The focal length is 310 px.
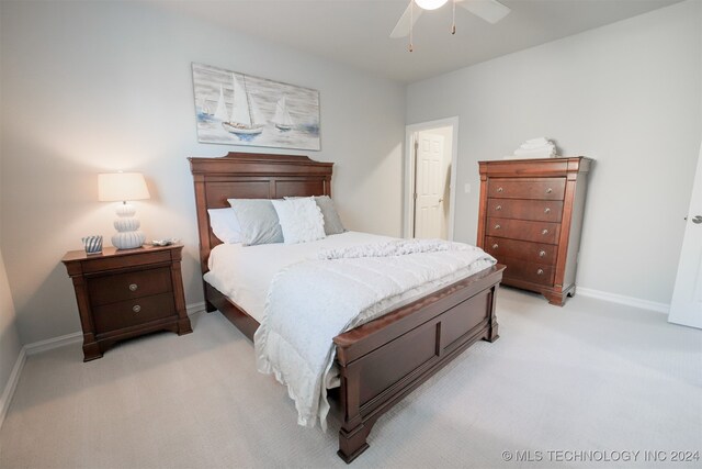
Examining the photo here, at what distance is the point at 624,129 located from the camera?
2807 millimetres

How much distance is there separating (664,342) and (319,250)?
2.66 meters

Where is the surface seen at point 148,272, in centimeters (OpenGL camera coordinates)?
(-153, -29, -231)

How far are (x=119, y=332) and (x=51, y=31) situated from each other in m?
2.15

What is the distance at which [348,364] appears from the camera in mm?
1272

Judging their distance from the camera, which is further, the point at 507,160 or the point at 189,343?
the point at 507,160

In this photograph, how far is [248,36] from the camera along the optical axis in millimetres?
2920

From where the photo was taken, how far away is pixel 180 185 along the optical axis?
2.72 metres

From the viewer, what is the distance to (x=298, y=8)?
245 centimetres

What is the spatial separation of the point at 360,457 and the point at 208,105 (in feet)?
9.50

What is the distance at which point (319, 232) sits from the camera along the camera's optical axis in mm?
2834

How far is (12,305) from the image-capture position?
2.11 m

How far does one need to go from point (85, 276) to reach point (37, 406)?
0.77 metres

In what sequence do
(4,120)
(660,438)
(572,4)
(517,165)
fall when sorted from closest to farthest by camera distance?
1. (660,438)
2. (4,120)
3. (572,4)
4. (517,165)

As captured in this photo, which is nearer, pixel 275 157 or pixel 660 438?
pixel 660 438

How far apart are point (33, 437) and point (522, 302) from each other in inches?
142

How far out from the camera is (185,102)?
8.75 ft

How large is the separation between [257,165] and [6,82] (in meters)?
1.71

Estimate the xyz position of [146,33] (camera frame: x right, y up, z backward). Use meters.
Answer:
(-1.63, 1.60, -2.43)

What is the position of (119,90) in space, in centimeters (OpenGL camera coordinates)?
(-180, 112, -237)

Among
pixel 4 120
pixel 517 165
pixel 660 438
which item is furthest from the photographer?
pixel 517 165

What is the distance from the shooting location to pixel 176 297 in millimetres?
2443

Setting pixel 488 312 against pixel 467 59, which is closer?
pixel 488 312
